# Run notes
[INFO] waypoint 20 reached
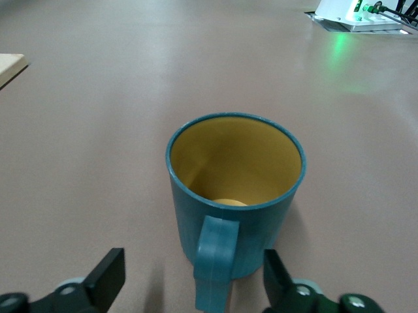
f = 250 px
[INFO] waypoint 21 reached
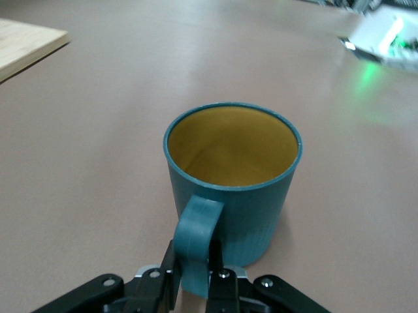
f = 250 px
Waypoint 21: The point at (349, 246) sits 21.8cm from the camera.
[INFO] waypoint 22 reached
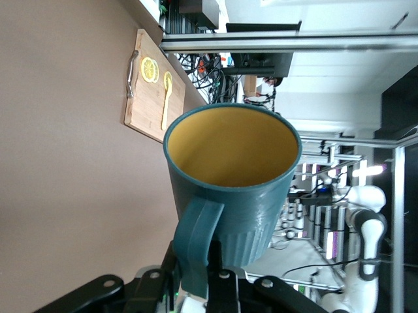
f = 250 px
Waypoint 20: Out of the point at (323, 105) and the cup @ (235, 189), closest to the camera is the cup @ (235, 189).
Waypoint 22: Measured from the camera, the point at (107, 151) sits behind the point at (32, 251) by 15.9cm.
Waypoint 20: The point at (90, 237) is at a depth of 20.6cm.
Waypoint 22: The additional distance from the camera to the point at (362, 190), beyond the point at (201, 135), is 74.5cm.
